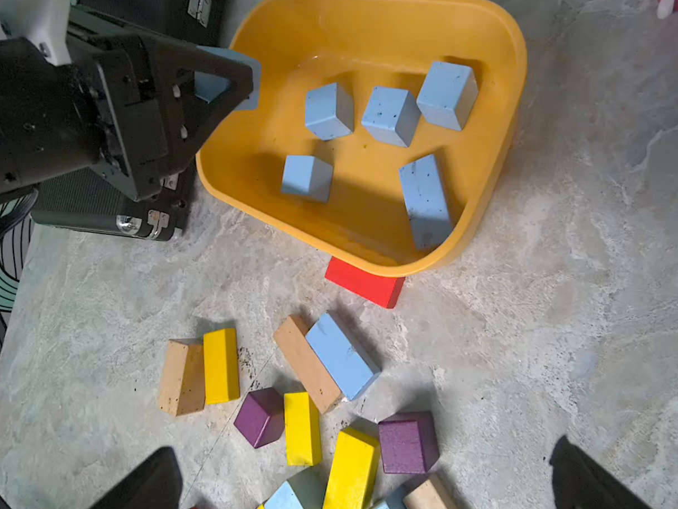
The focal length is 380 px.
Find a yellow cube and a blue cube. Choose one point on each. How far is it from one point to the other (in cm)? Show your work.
Yellow cube: pixel (356, 453), depth ≈ 26.8 cm
Blue cube: pixel (390, 118), depth ≈ 27.5 cm
Offset across the image ≈ 22.6 cm
Depth offset = 27.5 − 26.8 = 0.7 cm
Straight-line distance = √(offset across the image² + depth offset²) = √(22.6² + 0.7²) = 22.6 cm
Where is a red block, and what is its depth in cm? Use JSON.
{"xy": [375, 288], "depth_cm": 28.2}
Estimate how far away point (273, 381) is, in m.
0.329
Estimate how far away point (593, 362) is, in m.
0.225
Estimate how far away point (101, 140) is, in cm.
18.1
